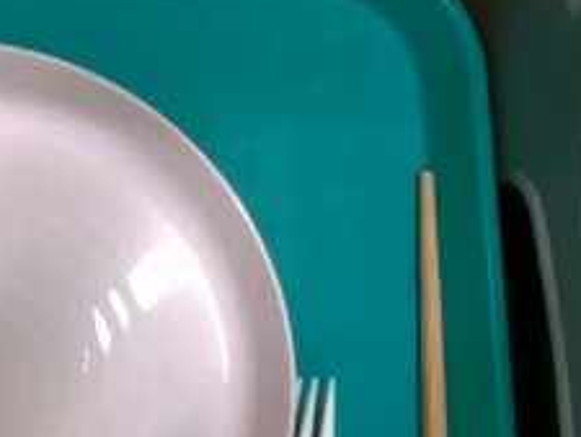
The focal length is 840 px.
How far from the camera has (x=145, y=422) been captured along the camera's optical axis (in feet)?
0.767

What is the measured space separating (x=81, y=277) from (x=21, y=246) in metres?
0.019

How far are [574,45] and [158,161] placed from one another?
0.116 meters

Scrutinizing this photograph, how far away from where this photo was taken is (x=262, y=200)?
0.838 ft

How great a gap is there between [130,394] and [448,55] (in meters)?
0.140

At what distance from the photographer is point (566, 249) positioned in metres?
0.235

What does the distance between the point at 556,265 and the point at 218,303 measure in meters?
0.094

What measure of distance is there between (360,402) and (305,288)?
0.038m

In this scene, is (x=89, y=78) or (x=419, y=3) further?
(x=419, y=3)

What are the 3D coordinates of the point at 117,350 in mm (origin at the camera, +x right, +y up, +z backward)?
(-50, -38, -234)

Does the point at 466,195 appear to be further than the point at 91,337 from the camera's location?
Yes

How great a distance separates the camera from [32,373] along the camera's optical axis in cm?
22.8

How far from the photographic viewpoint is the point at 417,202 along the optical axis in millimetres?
268

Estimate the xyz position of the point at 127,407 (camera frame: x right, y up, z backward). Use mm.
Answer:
(-46, -54, -233)

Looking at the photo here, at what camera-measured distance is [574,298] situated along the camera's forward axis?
23.3 centimetres

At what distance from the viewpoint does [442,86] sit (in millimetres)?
268

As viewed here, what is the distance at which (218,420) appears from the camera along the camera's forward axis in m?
0.236

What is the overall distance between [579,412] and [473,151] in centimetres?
8.1

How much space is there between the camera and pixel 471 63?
26.3 centimetres

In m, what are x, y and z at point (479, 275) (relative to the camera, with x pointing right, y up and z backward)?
(0.056, -0.017, -0.259)

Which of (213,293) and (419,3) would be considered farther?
(419,3)
